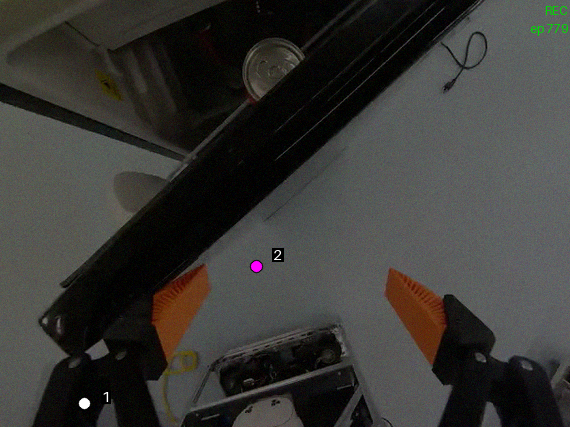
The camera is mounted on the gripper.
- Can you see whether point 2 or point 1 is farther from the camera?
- Point 2
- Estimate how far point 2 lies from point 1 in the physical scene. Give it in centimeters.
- 84.0 cm
